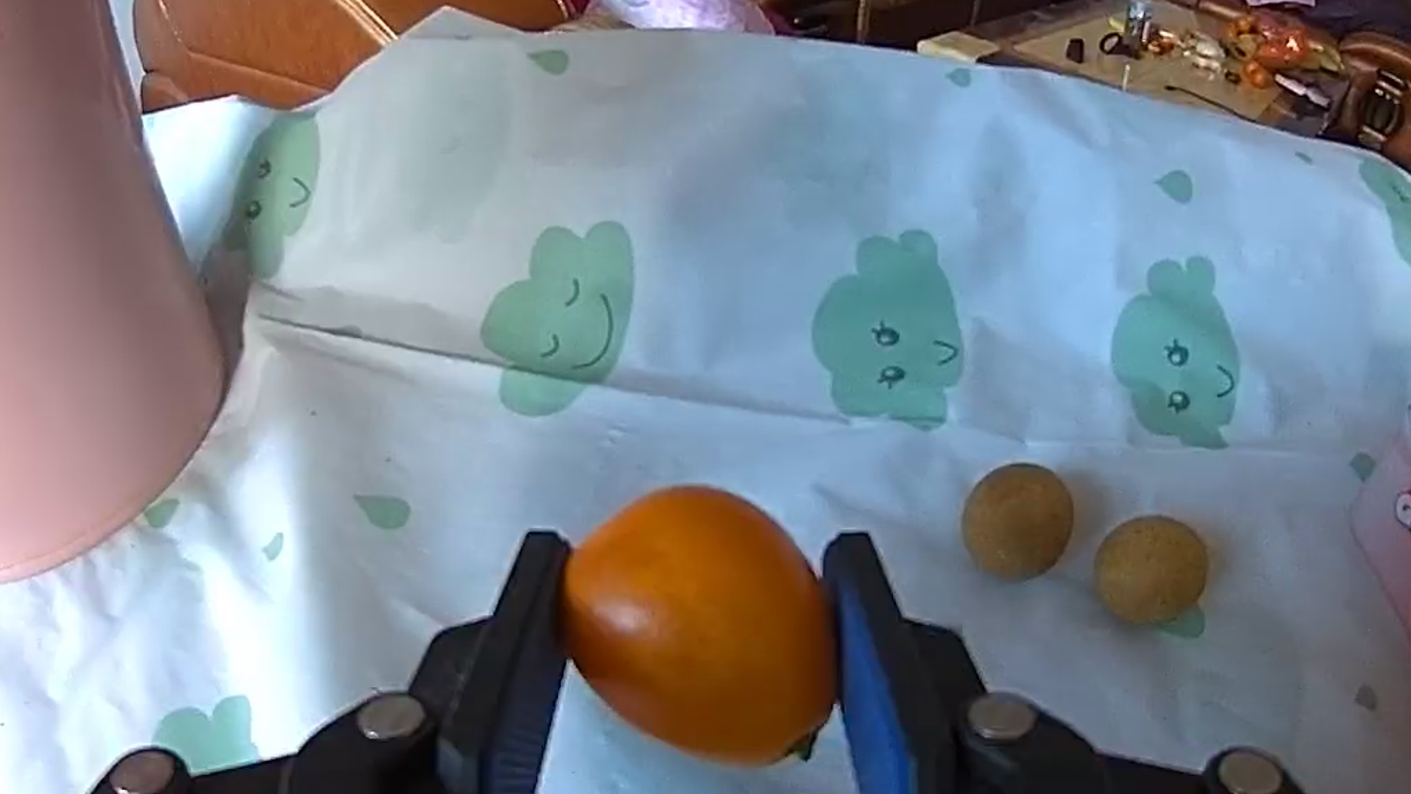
true width of the orange seen at 691,611	0.031 m
distance camera to the orange seen at 691,611	0.097 m
